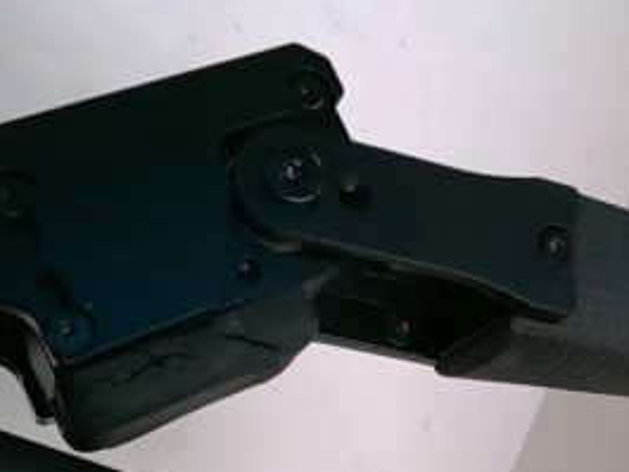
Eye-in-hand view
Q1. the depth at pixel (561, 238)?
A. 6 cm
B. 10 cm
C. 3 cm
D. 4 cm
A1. B

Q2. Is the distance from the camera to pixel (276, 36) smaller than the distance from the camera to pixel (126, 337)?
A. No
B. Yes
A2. A

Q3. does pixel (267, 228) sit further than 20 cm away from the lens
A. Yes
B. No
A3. B

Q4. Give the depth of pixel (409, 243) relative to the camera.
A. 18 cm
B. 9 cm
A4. B

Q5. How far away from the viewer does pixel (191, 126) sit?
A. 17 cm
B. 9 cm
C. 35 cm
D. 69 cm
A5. B

